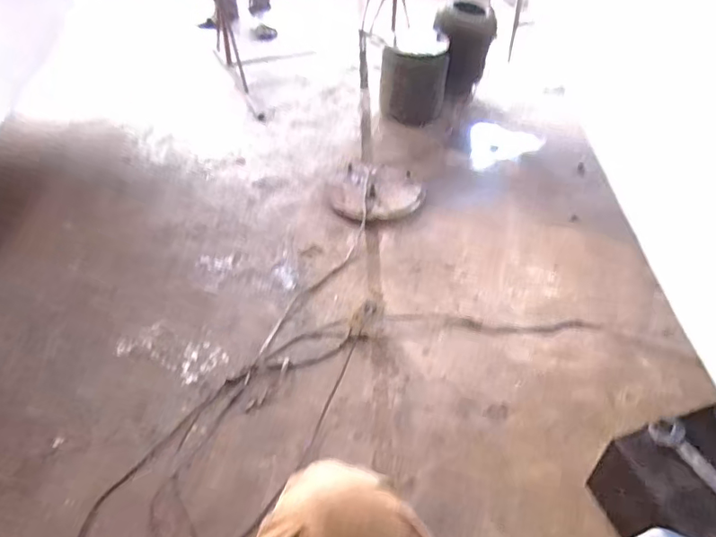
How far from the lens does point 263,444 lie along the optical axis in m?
0.934

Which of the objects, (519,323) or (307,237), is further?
(307,237)

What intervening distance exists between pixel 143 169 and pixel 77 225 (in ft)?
0.894

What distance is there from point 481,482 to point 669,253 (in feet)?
1.576

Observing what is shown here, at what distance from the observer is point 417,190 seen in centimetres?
148.4

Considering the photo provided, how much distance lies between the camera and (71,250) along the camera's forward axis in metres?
1.279

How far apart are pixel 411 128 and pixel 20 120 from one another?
3.688 feet

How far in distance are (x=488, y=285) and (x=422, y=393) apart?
0.354 metres

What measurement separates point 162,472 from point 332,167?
0.980m

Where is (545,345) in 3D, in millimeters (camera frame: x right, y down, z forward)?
(403, 164, 1095)

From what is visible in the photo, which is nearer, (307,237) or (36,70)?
(307,237)

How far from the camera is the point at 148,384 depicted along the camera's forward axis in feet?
3.357

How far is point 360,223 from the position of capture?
1407 mm

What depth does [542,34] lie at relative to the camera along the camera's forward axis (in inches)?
83.71

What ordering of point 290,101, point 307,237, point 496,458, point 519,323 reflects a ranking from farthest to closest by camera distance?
point 290,101 > point 307,237 > point 519,323 > point 496,458

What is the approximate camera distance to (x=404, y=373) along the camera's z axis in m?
1.056

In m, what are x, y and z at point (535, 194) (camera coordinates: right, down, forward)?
(0.548, -0.227, 1.582)

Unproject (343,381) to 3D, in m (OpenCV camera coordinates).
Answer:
(-0.026, 0.222, 1.035)

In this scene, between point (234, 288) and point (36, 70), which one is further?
point (36, 70)

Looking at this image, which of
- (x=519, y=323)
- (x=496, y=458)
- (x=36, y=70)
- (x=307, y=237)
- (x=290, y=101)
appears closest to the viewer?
(x=496, y=458)

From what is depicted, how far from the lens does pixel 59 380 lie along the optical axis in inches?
40.79

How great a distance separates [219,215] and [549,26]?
1.576 metres

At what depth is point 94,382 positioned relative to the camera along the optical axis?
1.028 metres
